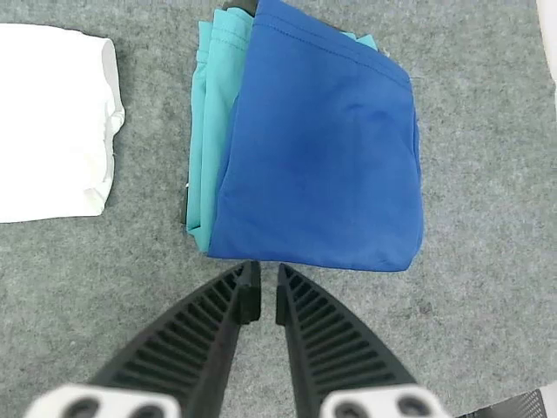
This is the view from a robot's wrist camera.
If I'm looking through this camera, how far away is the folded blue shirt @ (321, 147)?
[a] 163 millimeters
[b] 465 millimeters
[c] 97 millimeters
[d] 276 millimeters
d
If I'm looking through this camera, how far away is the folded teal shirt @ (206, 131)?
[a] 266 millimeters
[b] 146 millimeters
a
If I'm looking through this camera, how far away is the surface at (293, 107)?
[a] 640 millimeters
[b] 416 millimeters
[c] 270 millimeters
c
